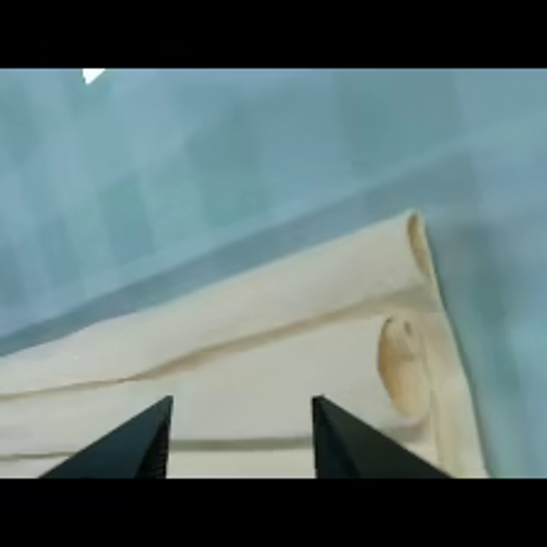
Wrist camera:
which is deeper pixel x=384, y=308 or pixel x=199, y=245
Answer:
Pixel x=199, y=245
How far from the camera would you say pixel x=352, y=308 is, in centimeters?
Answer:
21.5 centimeters
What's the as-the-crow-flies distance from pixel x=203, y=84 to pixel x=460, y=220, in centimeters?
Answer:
12.4 centimeters
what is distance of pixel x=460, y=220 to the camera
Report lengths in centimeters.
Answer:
18.0 centimeters
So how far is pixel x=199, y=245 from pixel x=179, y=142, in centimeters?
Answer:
4.8 centimeters
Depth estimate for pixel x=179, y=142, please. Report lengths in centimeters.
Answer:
25.9 centimeters
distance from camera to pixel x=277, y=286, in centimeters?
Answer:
23.6 centimeters
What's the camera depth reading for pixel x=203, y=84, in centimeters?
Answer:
23.9 centimeters
